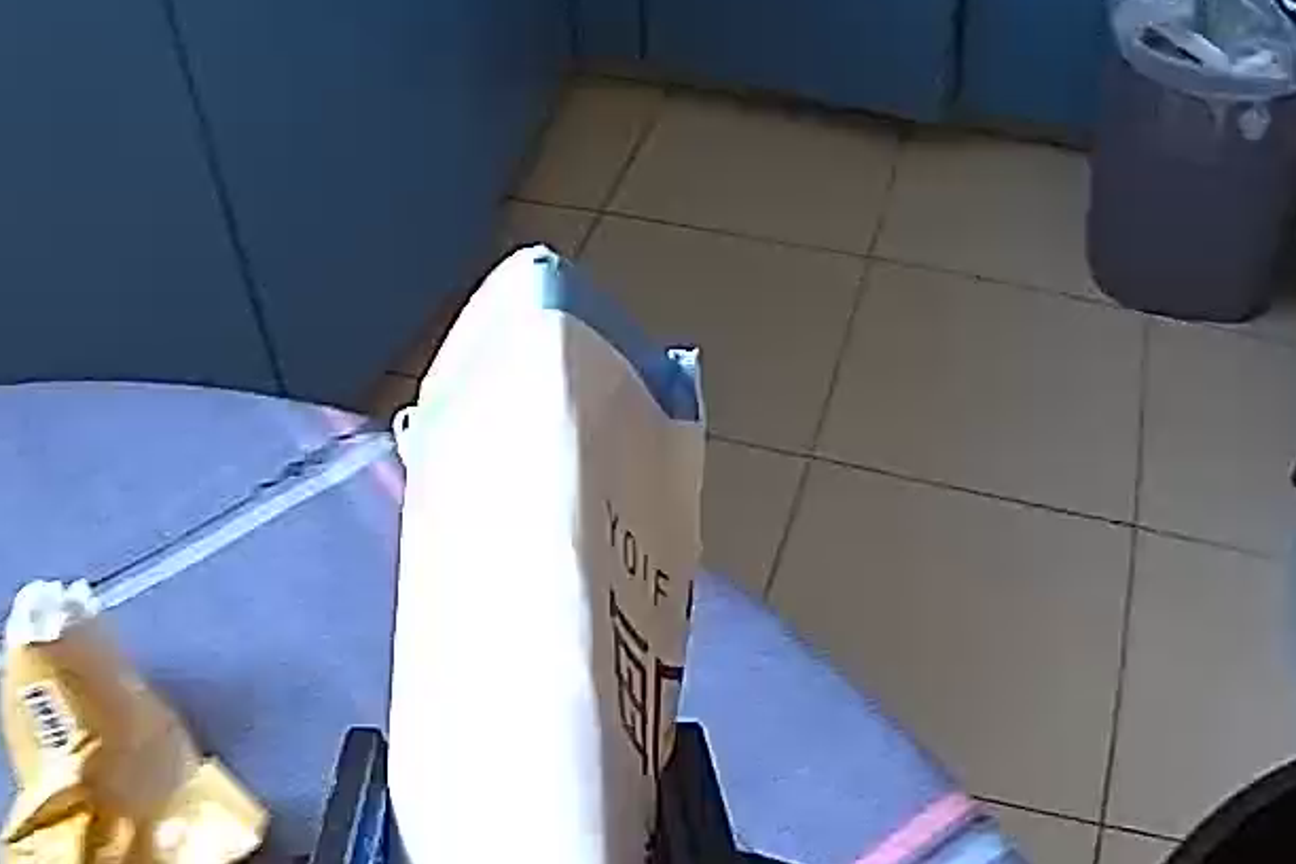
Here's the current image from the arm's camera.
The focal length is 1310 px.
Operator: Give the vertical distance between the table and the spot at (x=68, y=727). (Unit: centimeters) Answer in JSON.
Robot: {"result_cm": 2}
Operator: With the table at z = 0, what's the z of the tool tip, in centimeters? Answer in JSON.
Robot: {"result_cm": 12}
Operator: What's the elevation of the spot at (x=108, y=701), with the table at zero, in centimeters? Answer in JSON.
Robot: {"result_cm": 2}
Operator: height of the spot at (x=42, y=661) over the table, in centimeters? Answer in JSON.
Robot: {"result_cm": 3}
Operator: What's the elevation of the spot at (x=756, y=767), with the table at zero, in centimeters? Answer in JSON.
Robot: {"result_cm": 0}
